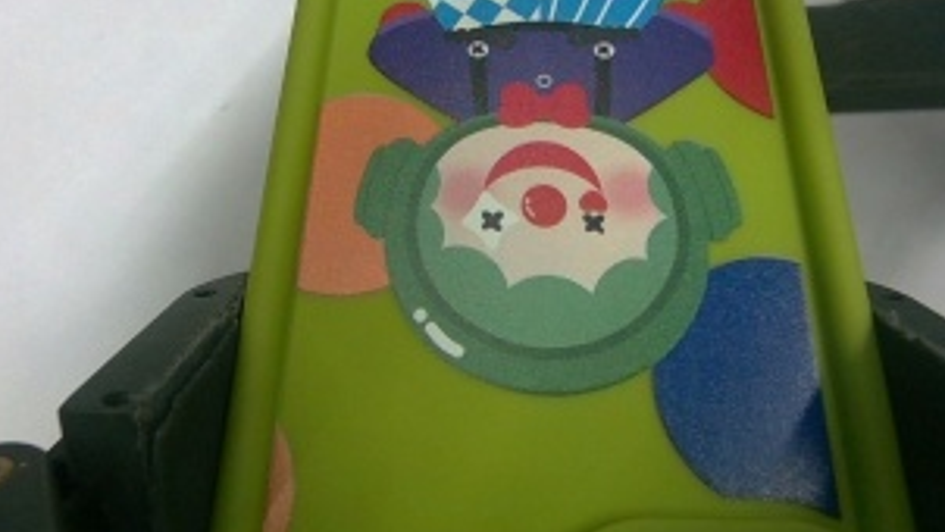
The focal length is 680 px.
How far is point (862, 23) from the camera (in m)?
0.132
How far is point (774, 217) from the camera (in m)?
0.079
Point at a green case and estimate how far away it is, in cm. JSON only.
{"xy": [561, 414], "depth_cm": 7.1}
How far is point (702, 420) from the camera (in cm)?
7.1
